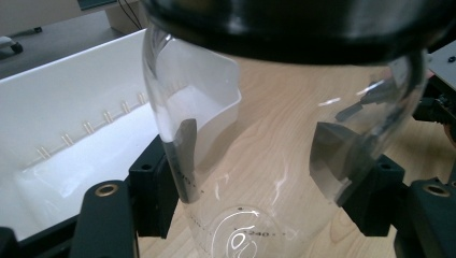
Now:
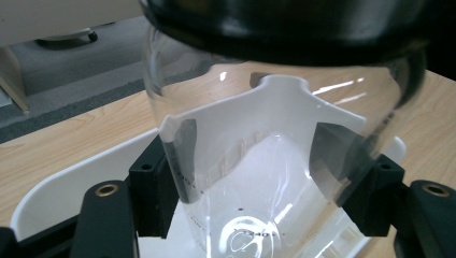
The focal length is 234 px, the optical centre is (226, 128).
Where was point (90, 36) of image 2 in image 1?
[14, 47]
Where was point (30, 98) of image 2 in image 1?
out of view
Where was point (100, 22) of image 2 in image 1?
[20, 28]
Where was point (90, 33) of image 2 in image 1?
[13, 44]
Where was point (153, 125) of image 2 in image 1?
[69, 90]
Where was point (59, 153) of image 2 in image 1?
out of view
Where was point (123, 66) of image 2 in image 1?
hidden
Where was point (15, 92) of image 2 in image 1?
out of view
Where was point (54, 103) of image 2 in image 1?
out of view
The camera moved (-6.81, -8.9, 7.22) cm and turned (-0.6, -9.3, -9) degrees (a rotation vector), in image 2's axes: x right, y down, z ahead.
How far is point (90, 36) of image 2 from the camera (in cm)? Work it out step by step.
Match in image 1: (14, 47)
Lens distortion: small
Without the rotation = (14, 47) rotated by (0.6, 9.3, 9) degrees = (87, 28)
Parallax in y = 28 - 36 = -8 px, too small to triangulate
Depth ≈ 168.7 cm
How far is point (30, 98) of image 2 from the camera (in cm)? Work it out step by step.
Match in image 1: out of view, so can't triangulate
Depth ≈ 124.9 cm
